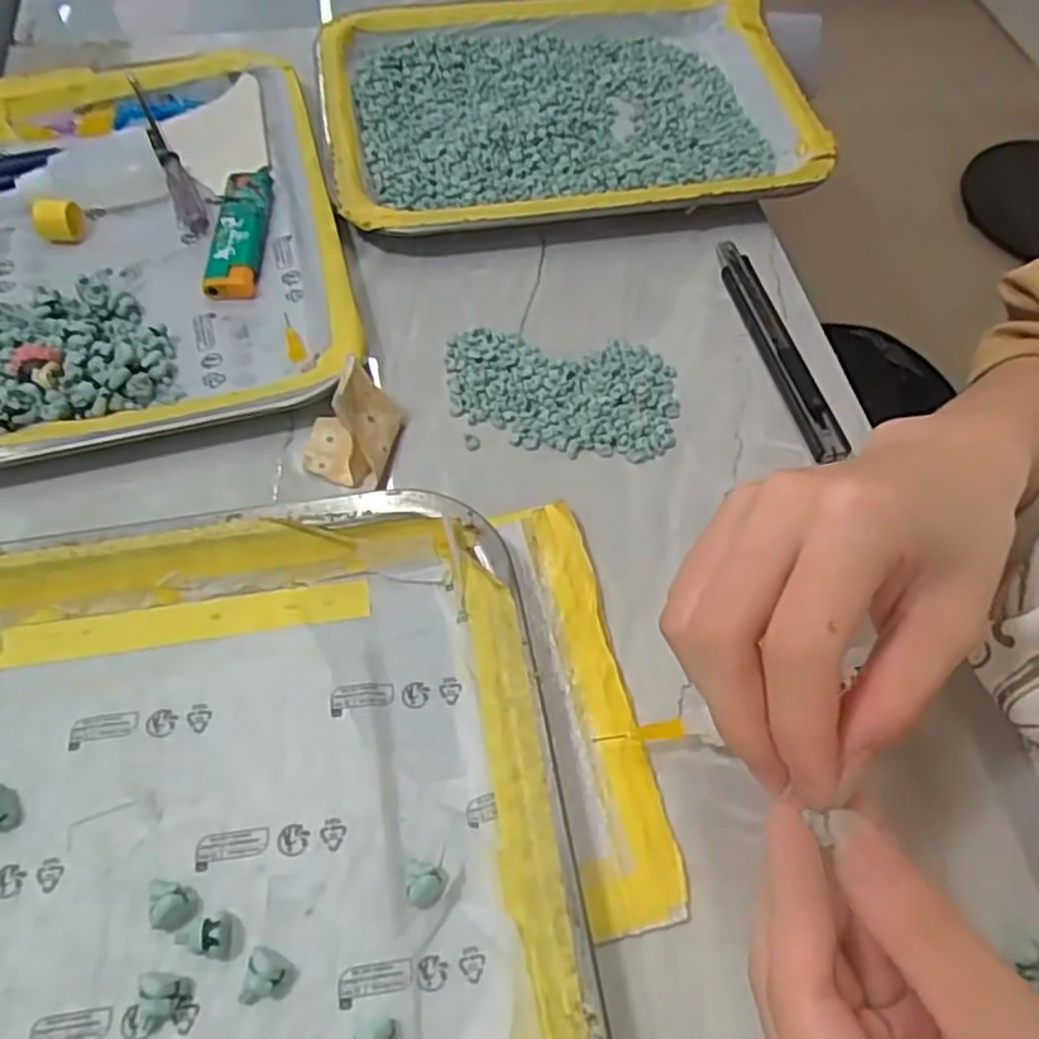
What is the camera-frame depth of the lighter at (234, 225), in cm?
39.6
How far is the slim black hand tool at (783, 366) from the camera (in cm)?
36.8
